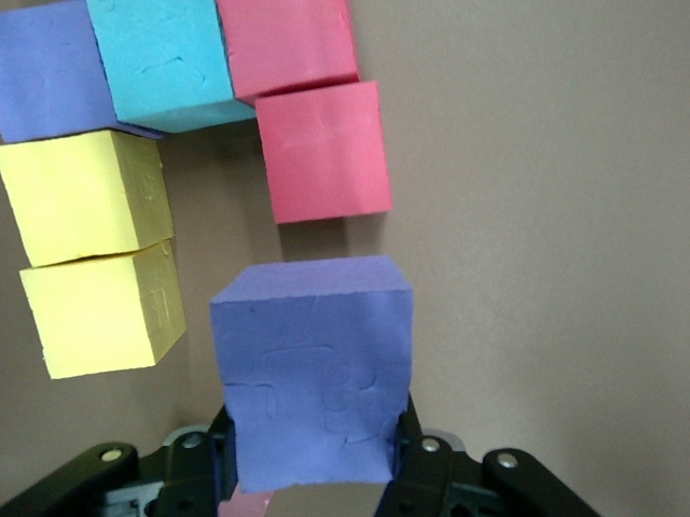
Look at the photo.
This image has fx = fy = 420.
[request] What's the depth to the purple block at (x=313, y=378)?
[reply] 12.3 cm
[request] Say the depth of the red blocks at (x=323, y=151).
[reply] 19.9 cm
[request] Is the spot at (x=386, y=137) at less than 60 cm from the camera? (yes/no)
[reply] yes
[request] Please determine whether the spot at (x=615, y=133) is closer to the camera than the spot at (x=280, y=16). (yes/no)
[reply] no
